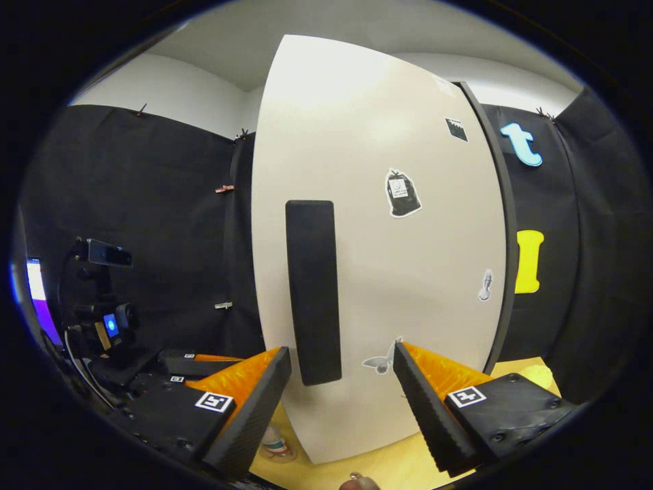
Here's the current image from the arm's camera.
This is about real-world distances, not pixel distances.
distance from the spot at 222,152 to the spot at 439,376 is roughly one hundred thirty-five centimetres
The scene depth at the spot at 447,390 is seven centimetres.
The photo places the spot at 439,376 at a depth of eight centimetres.
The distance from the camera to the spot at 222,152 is one hundred five centimetres.
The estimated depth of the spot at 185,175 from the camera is eighty-six centimetres.
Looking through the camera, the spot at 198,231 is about ninety-two centimetres away.
